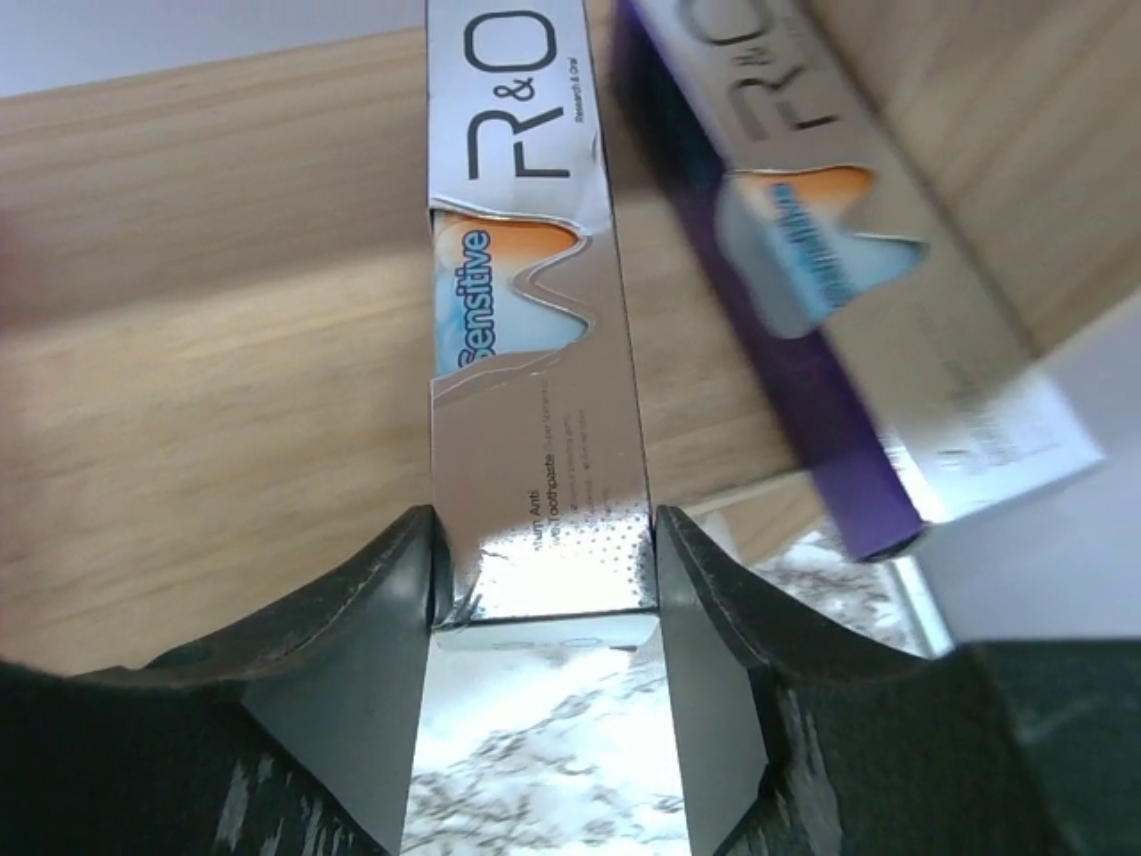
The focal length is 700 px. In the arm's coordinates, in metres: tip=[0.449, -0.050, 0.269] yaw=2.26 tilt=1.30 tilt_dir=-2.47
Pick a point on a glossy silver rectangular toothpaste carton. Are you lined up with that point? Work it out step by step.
Glossy silver rectangular toothpaste carton: at (541, 498)
Spot straight below the gripper: (546, 524)
Offset right in the image ≈ -0.002 m
Offset up in the image ≈ 0.003 m
Image right, in the arm's axes = (cos(yaw), sin(yaw)) = (cos(2.26), sin(2.26)) = (-0.636, 0.772)
Image up, in the arm's axes = (-sin(yaw), cos(yaw)) = (-0.772, -0.636)
Move = offset right · image right + offset up · image up = -0.002 · (-0.636, 0.772) + 0.003 · (-0.772, -0.636) = (-0.001, -0.003) m
New position = tip + move = (0.449, -0.050) + (-0.001, -0.003) = (0.448, -0.053) m
Length of the move = √((-0.001)² + (-0.003)²) = 0.003 m
Lined up (within 0.02 m)? 0.003 < 0.02, so yes
